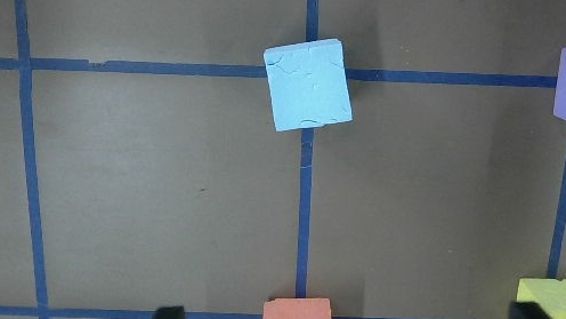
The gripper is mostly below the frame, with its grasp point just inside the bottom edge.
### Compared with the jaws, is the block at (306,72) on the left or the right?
Left.

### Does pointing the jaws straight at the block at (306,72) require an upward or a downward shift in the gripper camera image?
Up.

